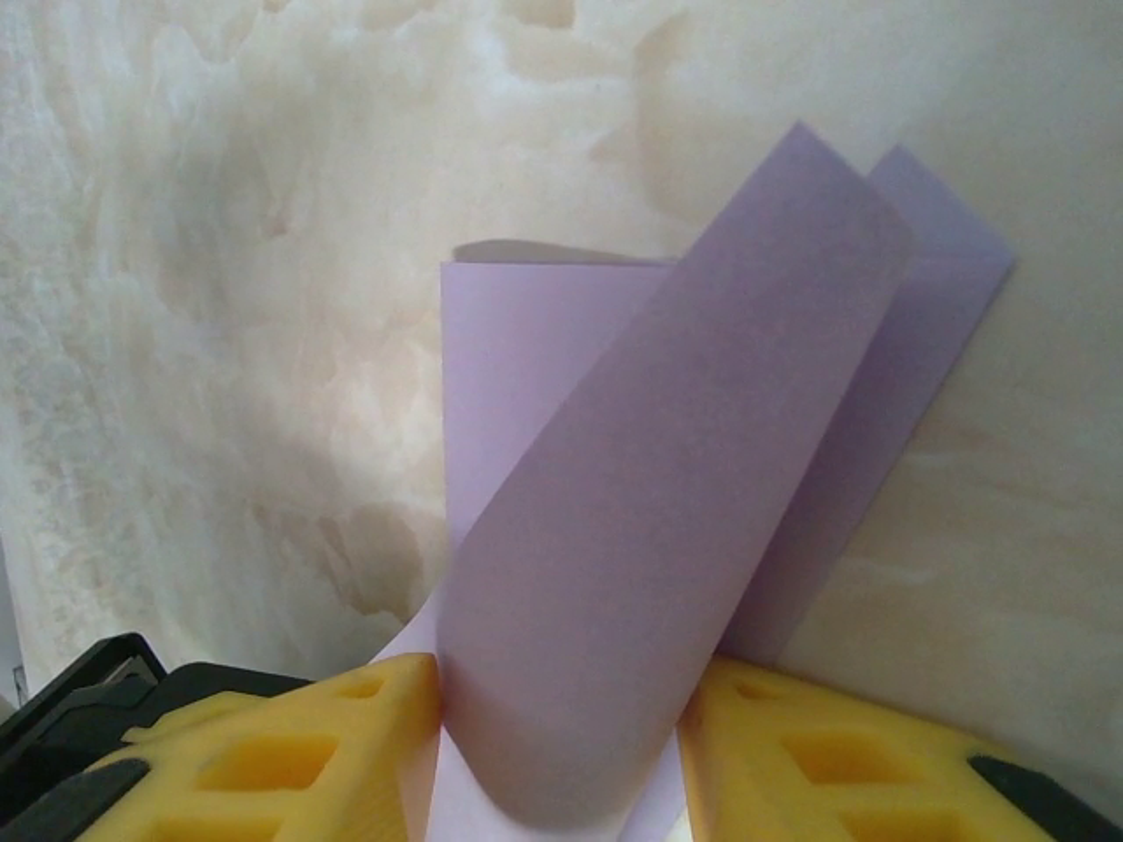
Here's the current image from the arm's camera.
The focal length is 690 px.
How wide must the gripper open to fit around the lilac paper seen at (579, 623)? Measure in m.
0.028 m
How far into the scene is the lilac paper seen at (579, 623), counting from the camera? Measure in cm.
8.1 cm
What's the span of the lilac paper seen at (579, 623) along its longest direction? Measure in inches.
3.5 in
